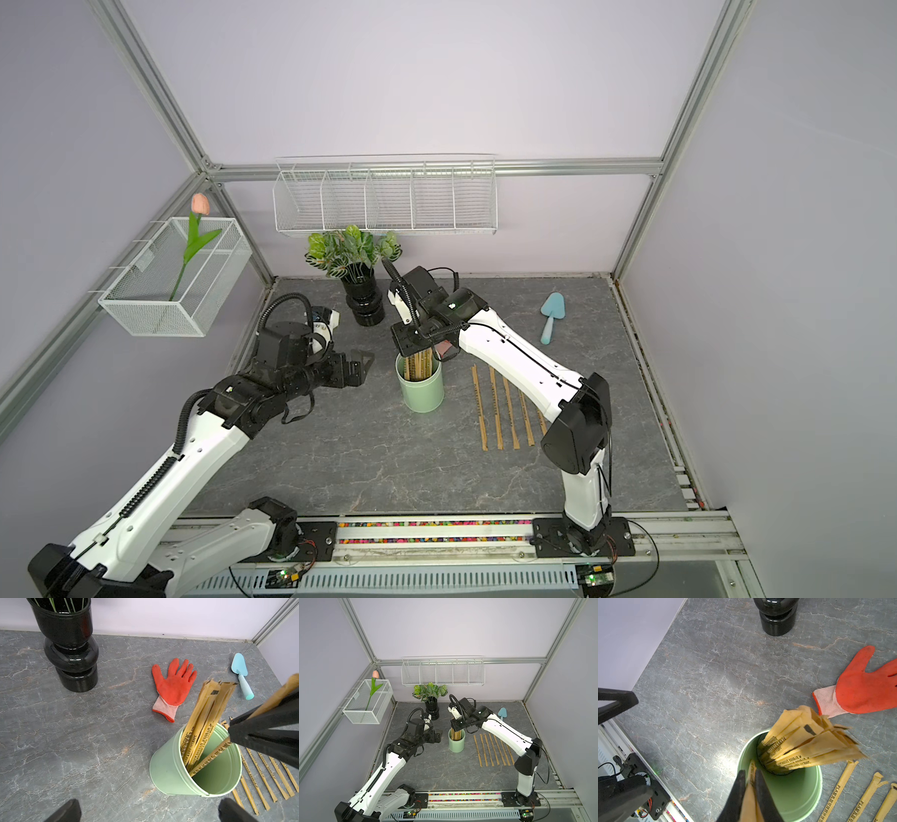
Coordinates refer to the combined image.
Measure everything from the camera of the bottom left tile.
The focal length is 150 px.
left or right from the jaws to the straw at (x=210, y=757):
Right.
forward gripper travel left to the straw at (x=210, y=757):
84 mm.
